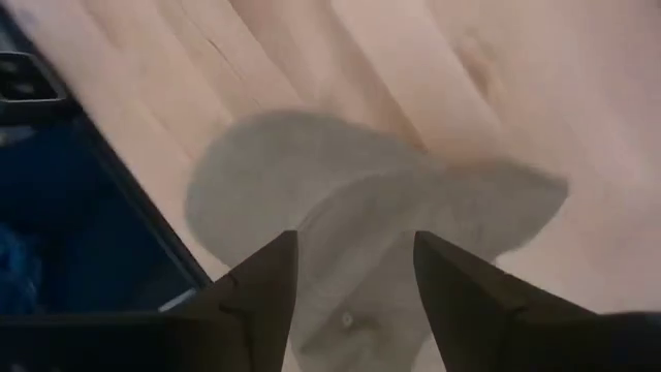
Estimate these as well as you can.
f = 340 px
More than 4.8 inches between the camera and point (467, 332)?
No.
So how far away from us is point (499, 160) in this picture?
8.0 inches.
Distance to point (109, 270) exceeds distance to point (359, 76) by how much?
4.0 inches.
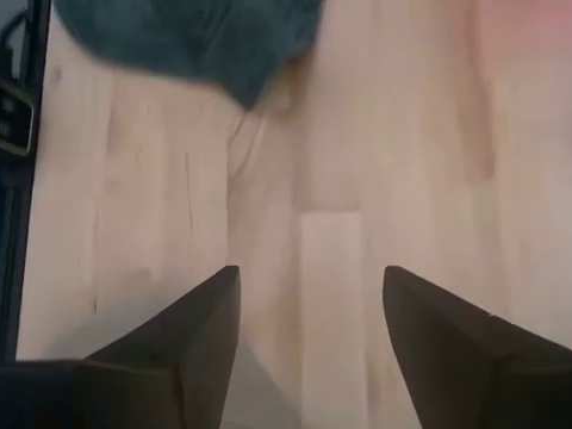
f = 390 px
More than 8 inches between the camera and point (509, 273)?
Yes.
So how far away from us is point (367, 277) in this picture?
10.2 inches.
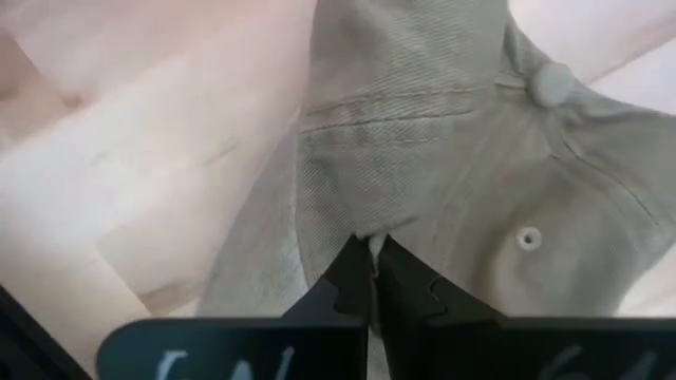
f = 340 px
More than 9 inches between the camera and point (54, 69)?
No.
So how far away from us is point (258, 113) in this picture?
5.8 inches.
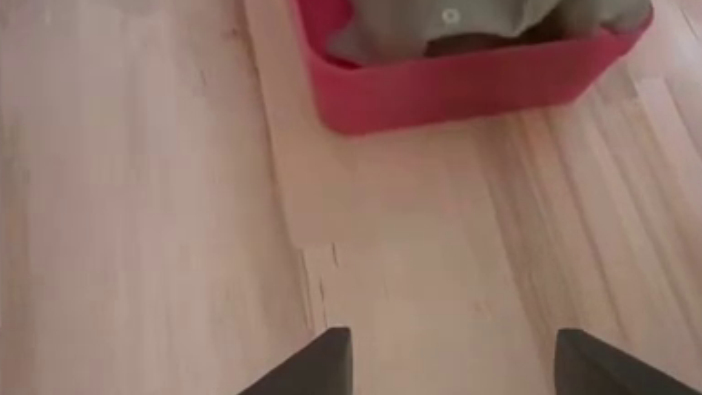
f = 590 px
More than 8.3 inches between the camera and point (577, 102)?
Yes.
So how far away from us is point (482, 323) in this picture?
11.7 inches.
